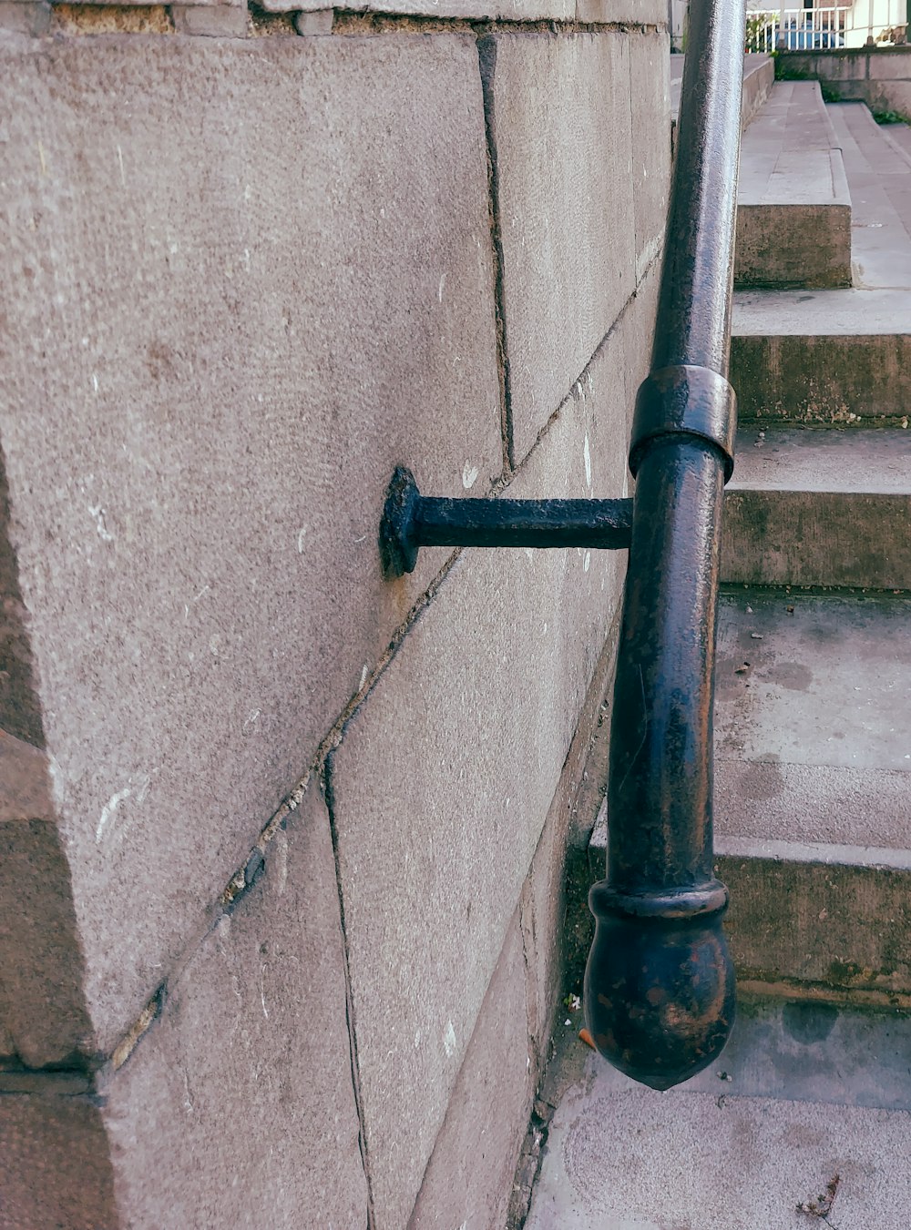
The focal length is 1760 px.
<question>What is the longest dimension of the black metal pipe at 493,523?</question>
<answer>~12.4 cm</answer>
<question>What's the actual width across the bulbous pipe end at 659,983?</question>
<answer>~6.3 cm</answer>
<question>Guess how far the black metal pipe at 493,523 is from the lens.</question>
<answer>~87.6 cm</answer>
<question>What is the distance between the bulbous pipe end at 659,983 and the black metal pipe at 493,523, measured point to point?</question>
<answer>~25.0 cm</answer>
